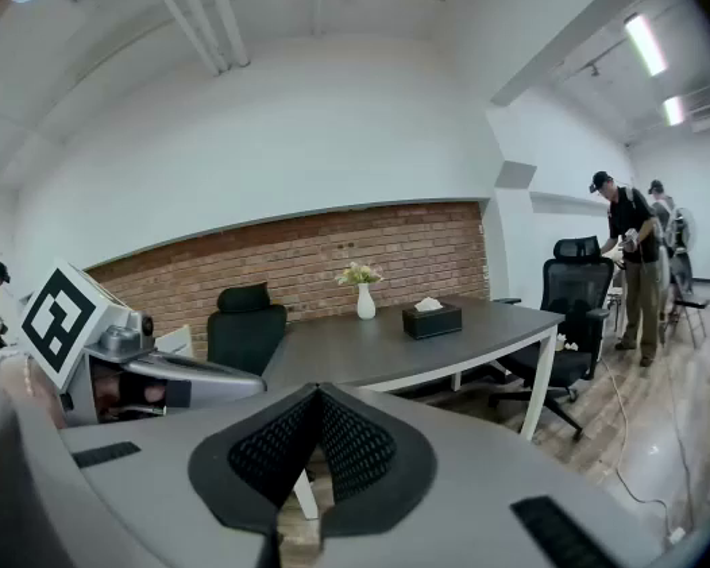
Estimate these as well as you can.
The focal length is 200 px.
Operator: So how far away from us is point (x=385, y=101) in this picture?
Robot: 1170 mm
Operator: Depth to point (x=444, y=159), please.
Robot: 1269 mm
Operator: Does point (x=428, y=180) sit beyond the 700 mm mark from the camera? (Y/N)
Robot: Y
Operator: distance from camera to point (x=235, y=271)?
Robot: 1174 mm
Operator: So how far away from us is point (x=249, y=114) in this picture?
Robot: 998 mm
